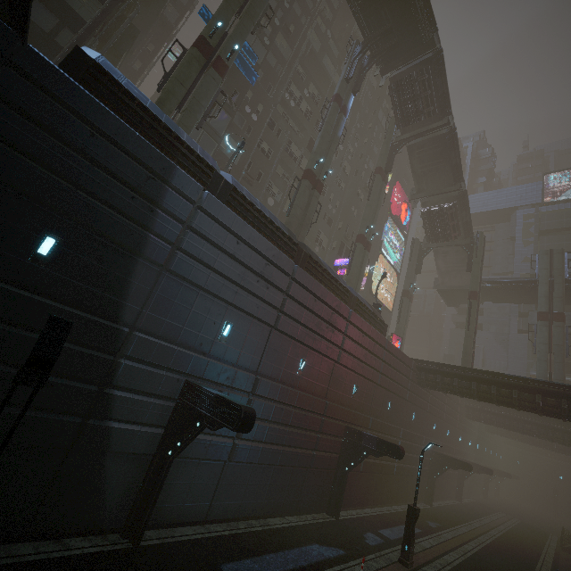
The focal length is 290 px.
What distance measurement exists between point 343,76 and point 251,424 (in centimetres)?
3064

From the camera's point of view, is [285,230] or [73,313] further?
[285,230]

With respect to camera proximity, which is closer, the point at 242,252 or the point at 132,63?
the point at 242,252

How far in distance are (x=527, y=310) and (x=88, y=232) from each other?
56.6 metres

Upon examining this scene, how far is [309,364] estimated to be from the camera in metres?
16.2

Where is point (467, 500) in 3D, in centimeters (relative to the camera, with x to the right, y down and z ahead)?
(2454, 2913, 3859)

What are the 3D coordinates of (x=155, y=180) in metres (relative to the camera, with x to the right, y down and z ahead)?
(-4.54, -3.66, 9.98)

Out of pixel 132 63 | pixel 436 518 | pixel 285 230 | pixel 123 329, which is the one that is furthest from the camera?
pixel 132 63

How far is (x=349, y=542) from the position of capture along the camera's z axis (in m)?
14.2

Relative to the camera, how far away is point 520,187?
2195 inches

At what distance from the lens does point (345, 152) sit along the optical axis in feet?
129

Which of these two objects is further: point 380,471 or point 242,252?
point 380,471

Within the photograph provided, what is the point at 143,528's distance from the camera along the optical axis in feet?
29.2

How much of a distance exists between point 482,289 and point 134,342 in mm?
43381

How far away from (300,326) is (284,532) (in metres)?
9.32

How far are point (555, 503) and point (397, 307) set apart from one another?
4669 centimetres

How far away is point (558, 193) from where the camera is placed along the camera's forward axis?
51531mm

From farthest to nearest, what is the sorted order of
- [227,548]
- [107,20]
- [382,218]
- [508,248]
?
[508,248], [382,218], [107,20], [227,548]

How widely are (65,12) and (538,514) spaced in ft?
290

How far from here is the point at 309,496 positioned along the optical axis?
16.1 metres

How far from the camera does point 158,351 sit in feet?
32.8

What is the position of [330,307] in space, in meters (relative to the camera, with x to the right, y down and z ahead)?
(2.75, 1.33, 17.42)

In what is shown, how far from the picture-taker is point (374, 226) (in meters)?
30.5
